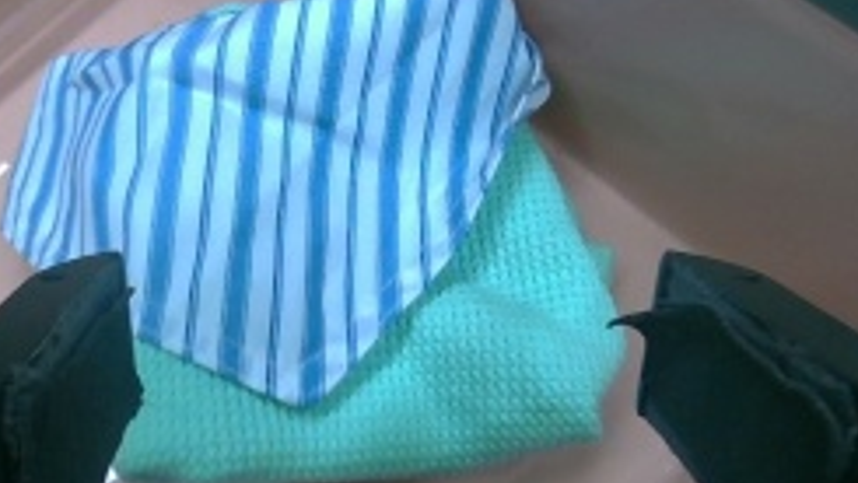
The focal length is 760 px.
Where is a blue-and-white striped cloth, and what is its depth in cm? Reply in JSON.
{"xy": [260, 148], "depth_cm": 16.1}
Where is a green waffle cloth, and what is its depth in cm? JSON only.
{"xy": [474, 390], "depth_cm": 15.1}
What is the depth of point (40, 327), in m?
0.082
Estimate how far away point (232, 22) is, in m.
0.165
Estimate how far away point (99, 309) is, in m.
0.092
